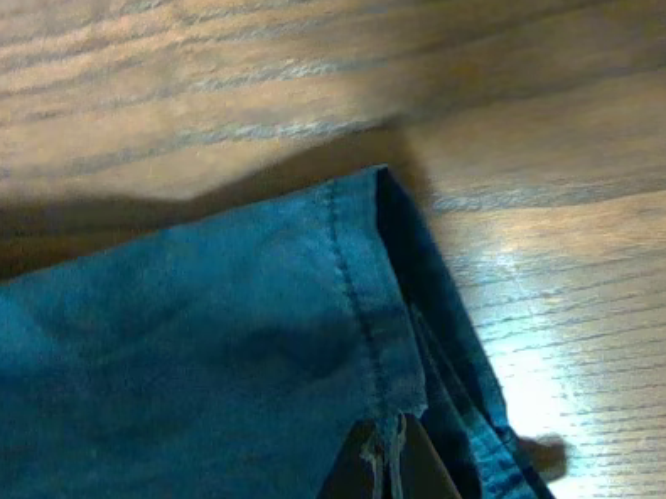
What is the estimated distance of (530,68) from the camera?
13.7 cm

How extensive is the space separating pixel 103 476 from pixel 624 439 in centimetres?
16.1

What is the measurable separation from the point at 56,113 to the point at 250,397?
0.334 feet

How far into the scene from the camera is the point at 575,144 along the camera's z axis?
139 millimetres

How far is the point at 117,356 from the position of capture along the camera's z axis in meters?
0.17

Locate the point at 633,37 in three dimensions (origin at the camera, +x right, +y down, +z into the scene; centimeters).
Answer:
(7.5, -5.3, 13.0)

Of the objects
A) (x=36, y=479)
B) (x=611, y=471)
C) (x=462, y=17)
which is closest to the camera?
(x=462, y=17)

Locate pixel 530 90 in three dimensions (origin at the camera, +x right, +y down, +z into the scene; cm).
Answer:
(5.1, -4.1, 13.9)

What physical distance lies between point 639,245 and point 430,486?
10.8 centimetres

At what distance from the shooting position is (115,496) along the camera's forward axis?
0.18m

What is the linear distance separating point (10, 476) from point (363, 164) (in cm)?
15.1

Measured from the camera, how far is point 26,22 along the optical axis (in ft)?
0.54

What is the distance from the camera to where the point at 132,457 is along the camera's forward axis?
0.569 feet

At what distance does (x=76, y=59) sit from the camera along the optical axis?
0.541 ft

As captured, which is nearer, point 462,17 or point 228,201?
point 462,17

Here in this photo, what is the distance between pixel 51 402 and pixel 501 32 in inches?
6.71

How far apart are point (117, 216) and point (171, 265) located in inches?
1.17

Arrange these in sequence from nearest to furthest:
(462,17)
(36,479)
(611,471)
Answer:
(462,17) < (611,471) < (36,479)

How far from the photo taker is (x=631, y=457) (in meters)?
0.16

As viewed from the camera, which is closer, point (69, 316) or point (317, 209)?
point (317, 209)

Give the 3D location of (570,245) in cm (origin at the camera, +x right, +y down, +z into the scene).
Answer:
(6.6, -0.1, 14.6)

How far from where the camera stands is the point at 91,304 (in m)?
0.17

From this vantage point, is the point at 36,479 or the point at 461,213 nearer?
the point at 461,213
